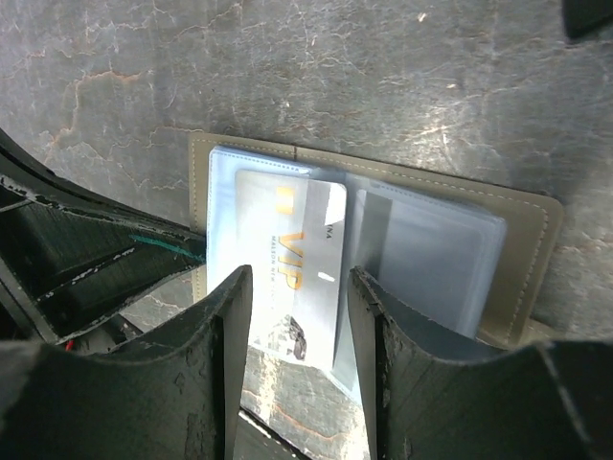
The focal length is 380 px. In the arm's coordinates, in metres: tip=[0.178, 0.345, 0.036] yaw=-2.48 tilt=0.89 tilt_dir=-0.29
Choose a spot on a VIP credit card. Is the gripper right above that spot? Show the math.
VIP credit card: at (290, 218)
Where the gripper would land: (314, 268)
Error right in the picture: about -0.010 m
Error up in the picture: about 0.021 m
Picture right, in the arm's axes = (cos(yaw), sin(yaw)) = (cos(-2.48), sin(-2.48)) = (-0.789, -0.614)
Picture up, in the arm's axes = (-sin(yaw), cos(yaw)) = (0.614, -0.789)
Move = error right * picture right + error up * picture up = -0.010 * (-0.789, -0.614) + 0.021 * (0.614, -0.789) = (0.021, -0.010) m
Target = tip + move = (0.178, 0.345) + (0.021, -0.010) = (0.199, 0.335) m
Distance to move = sqrt(0.021^2 + (-0.010)^2) = 0.023 m
Lined up (within 0.02 m)? 0.023 >= 0.02, so no
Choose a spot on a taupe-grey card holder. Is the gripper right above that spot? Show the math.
Taupe-grey card holder: at (533, 216)
Where the gripper would land: (314, 268)
Error right in the picture: about 0.076 m
Error up in the picture: about 0.027 m
Picture right, in the arm's axes = (cos(yaw), sin(yaw)) = (cos(-2.48), sin(-2.48)) = (-0.789, -0.614)
Picture up, in the arm's axes = (-sin(yaw), cos(yaw)) = (0.614, -0.789)
Move = error right * picture right + error up * picture up = 0.076 * (-0.789, -0.614) + 0.027 * (0.614, -0.789) = (-0.043, -0.068) m
Target = tip + move = (0.178, 0.345) + (-0.043, -0.068) = (0.135, 0.277) m
Distance to move = sqrt((-0.043)^2 + (-0.068)^2) = 0.080 m
Lined up (within 0.02 m)? 0.080 >= 0.02, so no
